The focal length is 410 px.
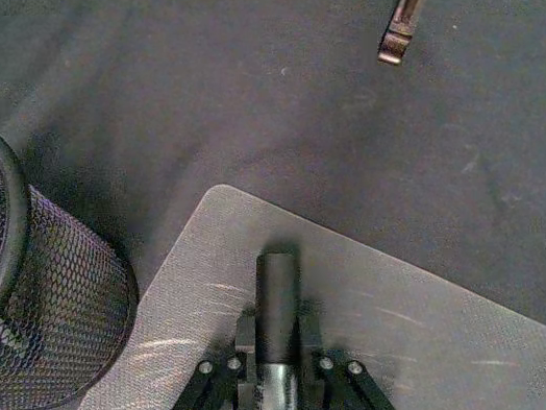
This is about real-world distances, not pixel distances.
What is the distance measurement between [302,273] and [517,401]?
0.103 m

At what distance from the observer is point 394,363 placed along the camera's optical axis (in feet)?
0.589

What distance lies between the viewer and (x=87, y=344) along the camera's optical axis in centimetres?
15.3

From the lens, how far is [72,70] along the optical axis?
0.791ft

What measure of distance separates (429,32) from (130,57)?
18.4 cm

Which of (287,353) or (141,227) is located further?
(141,227)

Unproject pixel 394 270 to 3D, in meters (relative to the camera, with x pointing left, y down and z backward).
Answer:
(-0.057, 0.031, -0.196)

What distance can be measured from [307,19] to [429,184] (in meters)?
0.129

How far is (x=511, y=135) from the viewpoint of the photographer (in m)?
0.226

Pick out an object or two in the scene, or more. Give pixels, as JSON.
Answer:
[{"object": "dark water-based marker", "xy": [278, 298]}]

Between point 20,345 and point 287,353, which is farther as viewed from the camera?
point 287,353

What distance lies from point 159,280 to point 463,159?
0.550 ft

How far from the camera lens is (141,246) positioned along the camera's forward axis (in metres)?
0.200

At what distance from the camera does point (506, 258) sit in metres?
0.200

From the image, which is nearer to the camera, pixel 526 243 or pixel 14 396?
pixel 14 396

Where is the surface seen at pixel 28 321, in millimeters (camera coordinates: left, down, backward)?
(73, 35, -120)

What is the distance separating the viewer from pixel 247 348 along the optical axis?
145 millimetres

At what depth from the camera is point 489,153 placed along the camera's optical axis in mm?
222
